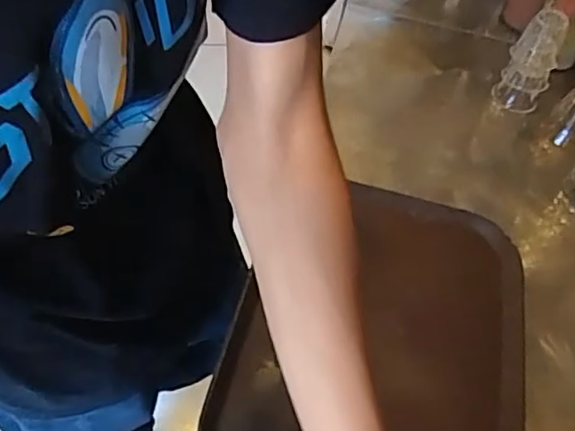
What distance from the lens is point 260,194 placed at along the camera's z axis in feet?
1.142

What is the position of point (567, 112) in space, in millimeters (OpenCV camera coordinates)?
(398, -149, 856)

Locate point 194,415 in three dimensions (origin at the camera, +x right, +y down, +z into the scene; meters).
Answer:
(-0.202, 0.429, 1.294)

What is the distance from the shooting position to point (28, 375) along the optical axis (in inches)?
18.40

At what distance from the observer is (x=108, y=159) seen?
0.386m

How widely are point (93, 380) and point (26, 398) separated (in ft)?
0.171

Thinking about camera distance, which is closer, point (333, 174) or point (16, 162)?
point (16, 162)

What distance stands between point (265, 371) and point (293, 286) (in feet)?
1.018

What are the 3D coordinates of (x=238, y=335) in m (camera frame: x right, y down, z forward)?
(-0.052, 0.125, 0.631)

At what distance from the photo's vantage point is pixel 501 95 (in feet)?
2.959

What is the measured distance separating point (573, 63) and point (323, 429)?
32.57 inches

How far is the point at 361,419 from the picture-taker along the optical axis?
1.088 ft

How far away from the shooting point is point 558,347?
0.674 m

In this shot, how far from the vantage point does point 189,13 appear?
29.9 cm

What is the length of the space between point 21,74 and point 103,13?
0.146 ft

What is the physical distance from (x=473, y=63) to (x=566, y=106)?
0.875ft

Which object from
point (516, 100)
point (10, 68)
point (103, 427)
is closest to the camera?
point (10, 68)

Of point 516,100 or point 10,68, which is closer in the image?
point 10,68

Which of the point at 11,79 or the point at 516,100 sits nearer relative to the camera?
the point at 11,79

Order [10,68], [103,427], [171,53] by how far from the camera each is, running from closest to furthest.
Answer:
1. [10,68]
2. [171,53]
3. [103,427]

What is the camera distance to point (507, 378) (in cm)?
64.9

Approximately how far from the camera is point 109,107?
308 millimetres

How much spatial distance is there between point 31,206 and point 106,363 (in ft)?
0.737
